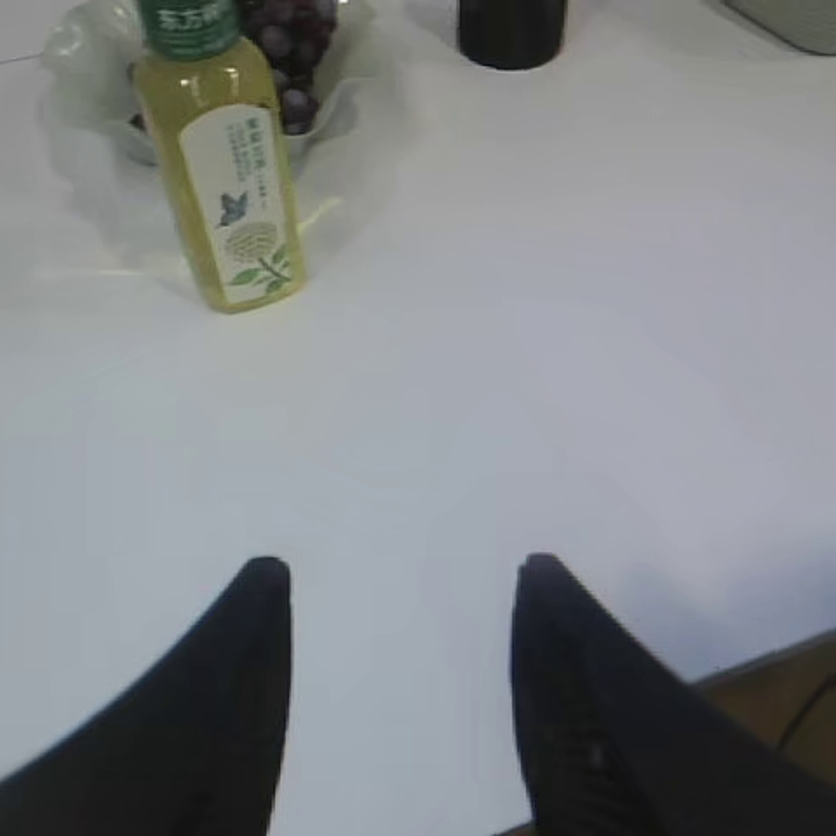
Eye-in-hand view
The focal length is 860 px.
Q1. Compute the distance between the fingertips and the yellow bottle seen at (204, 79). Use centimetres.
A1. 31.7 cm

